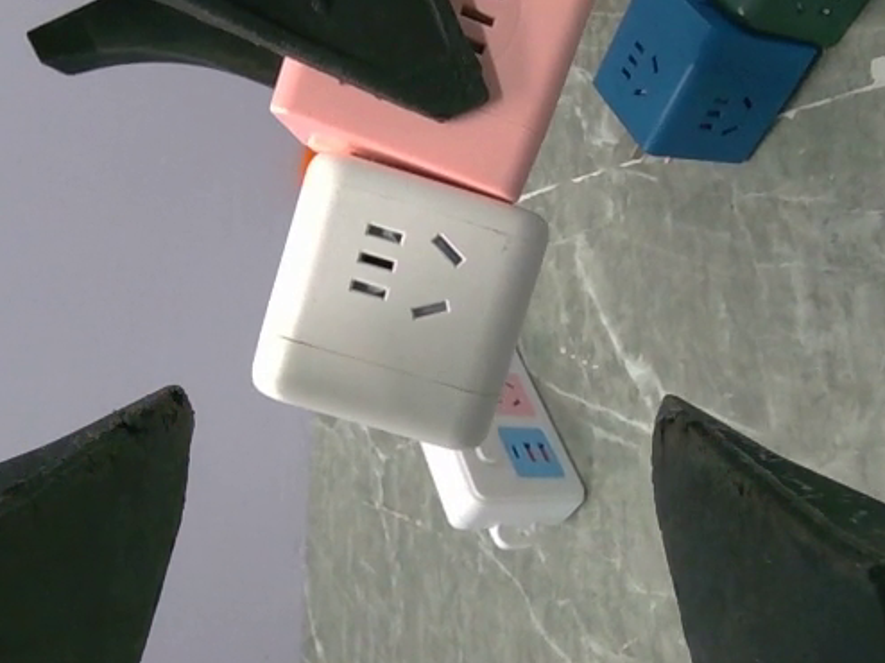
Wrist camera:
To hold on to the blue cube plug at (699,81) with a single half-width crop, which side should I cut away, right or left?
Left.
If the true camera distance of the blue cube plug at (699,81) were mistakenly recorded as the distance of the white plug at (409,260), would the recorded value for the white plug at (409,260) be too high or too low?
Too high.
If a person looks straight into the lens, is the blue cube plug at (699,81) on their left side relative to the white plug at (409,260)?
Yes.
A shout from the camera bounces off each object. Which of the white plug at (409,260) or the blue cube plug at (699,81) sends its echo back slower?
The blue cube plug.
